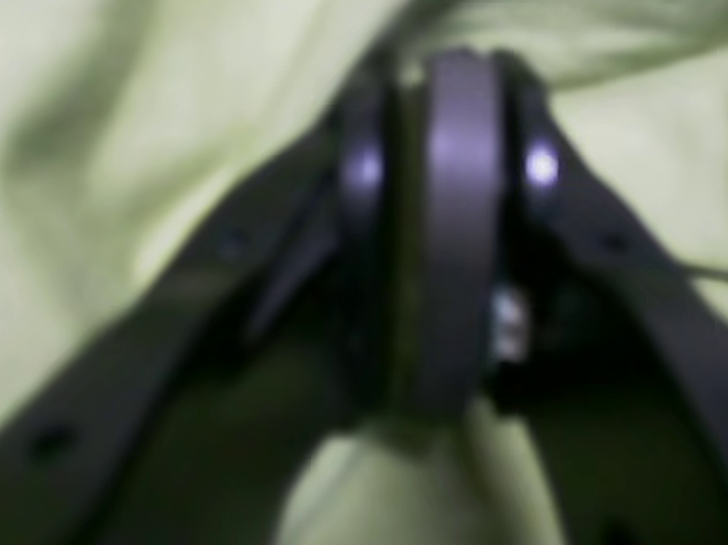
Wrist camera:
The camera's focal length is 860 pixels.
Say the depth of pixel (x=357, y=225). 9.4 cm.
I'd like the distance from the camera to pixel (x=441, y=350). 9.7 cm.
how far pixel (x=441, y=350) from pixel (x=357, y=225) 1.7 cm.
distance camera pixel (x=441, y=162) 9.0 cm.
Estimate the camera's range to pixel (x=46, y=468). 6.4 cm.
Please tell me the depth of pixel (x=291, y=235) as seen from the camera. 8.8 cm.
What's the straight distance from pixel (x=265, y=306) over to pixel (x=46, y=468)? 2.6 cm.
